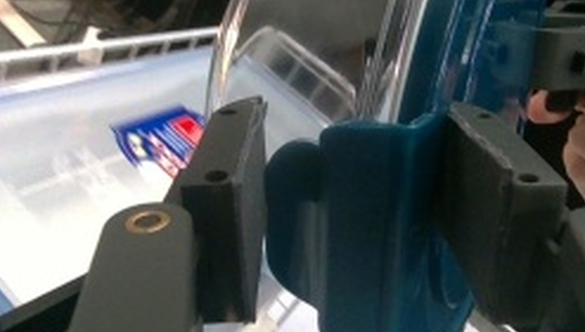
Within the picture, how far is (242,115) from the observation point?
0.109 metres

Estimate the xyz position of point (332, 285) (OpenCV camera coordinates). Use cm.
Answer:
(0.9, 2.8, 11.9)

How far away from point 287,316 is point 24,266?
0.401 meters

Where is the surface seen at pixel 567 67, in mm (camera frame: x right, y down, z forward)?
(106, -38, 193)

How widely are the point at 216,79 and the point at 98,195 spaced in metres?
0.060

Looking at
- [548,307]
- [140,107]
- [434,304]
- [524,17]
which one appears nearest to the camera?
[548,307]

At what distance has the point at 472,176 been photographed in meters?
0.094

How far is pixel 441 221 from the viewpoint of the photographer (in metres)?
0.112

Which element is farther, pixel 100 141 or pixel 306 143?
pixel 100 141

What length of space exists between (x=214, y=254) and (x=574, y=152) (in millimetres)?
258

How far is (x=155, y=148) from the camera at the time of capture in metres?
0.211

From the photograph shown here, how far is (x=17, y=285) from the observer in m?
0.149

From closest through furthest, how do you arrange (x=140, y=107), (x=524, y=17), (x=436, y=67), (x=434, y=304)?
(x=436, y=67) < (x=434, y=304) < (x=524, y=17) < (x=140, y=107)

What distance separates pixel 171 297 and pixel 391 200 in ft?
0.176

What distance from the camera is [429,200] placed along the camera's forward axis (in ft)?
0.366

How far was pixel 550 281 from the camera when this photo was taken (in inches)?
3.12

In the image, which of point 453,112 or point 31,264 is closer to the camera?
point 453,112

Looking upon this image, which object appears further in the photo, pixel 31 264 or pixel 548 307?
pixel 31 264

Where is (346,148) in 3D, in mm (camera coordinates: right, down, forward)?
(11, -4, 102)

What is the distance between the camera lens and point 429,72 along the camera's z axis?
0.346ft

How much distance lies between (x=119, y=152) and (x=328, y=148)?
12.1 cm

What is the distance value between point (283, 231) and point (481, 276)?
52mm

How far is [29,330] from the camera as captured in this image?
0.241 ft
